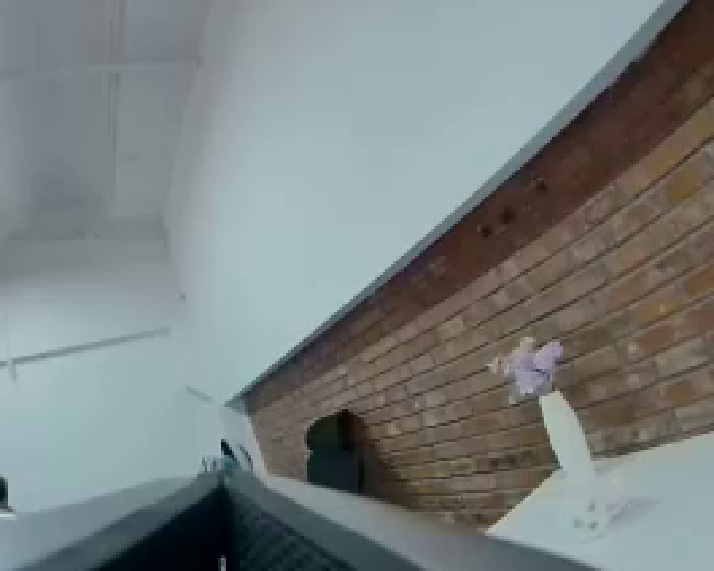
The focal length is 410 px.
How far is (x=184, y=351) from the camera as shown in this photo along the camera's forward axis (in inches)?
116.66

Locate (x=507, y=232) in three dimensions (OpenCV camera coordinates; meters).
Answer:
(0.398, -0.134, 1.096)

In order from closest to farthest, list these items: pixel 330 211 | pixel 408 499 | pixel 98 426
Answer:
1. pixel 330 211
2. pixel 408 499
3. pixel 98 426

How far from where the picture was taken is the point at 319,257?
60.31 inches

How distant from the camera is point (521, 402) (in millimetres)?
1141

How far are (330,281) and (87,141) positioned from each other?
1987 millimetres

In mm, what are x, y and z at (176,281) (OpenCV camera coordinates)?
(-1524, -32, 3227)

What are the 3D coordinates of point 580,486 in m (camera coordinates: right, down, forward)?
(0.528, 0.442, 0.882)

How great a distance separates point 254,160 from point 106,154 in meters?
1.39

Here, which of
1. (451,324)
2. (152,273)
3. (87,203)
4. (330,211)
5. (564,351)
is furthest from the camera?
(152,273)

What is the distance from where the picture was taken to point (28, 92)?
5.336 feet

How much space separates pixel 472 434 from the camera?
1.29 meters

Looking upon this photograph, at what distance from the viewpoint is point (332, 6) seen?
3.869 ft

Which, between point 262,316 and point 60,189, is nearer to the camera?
point 262,316

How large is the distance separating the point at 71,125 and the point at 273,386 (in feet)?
6.89

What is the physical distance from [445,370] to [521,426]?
295 mm

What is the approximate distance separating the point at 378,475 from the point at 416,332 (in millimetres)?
723

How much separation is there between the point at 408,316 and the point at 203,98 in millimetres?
1723

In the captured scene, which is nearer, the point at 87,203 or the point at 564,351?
the point at 564,351

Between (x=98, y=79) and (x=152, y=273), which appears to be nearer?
(x=98, y=79)

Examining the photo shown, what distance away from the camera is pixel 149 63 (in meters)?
1.93

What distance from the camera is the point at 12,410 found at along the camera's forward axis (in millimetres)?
2099

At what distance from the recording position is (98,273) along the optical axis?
2.90m
